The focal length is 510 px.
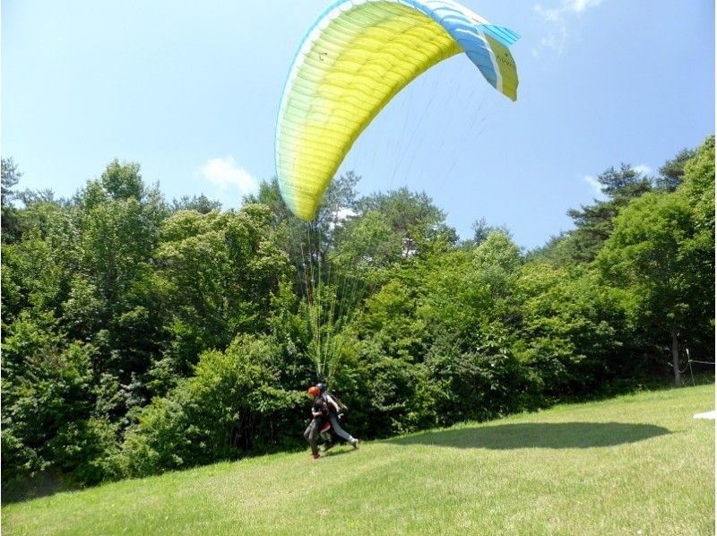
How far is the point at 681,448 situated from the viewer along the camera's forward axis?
16.3ft

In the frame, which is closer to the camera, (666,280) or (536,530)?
(536,530)

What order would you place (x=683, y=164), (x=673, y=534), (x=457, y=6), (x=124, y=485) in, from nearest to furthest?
(x=673, y=534), (x=457, y=6), (x=124, y=485), (x=683, y=164)

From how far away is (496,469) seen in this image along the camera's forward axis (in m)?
5.45

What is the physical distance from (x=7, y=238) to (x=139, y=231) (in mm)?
5617

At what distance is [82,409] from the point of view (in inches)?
510

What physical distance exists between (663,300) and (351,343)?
13.8 m

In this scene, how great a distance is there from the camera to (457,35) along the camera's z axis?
4637 mm

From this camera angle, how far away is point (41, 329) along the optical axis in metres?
14.3

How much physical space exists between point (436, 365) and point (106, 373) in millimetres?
9748

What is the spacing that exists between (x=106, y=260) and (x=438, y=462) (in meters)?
15.6

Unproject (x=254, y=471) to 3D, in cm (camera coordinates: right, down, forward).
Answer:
(-167, 328, 827)

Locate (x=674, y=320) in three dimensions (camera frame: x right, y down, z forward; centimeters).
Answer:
(1247, 207, 2030)

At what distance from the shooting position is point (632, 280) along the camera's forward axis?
21.4 m

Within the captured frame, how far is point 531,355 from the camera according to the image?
53.0ft

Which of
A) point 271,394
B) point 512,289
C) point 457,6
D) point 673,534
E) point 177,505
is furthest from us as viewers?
point 512,289

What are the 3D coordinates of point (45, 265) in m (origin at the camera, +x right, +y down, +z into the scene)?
(-10.23, -0.07, 16.80)

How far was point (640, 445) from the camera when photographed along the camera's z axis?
5508 millimetres

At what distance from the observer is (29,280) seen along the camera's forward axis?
1608 cm

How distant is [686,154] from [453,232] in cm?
1794

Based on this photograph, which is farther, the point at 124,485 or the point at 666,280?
the point at 666,280

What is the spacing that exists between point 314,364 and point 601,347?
11987mm

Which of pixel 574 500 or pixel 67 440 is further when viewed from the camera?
pixel 67 440
